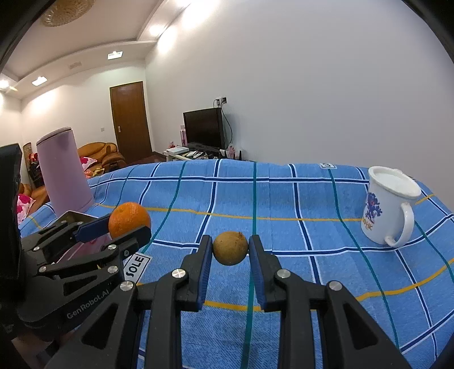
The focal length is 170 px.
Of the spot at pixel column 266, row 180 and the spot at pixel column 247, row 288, the spot at pixel column 266, row 180 is higher.
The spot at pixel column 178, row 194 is 0.017 metres above the tabletop.
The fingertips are 0.075 metres off the tabletop.
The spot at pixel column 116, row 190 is 0.024 metres above the tabletop.
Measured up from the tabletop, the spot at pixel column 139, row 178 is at 0.043 metres.
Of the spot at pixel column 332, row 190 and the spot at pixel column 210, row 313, the spot at pixel column 332, row 190 is higher.
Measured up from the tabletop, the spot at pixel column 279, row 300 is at 0.096 metres.
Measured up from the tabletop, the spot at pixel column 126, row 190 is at 0.026 metres.
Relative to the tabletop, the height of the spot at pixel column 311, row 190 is 0.028 metres.
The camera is 0.168 metres above the tabletop.
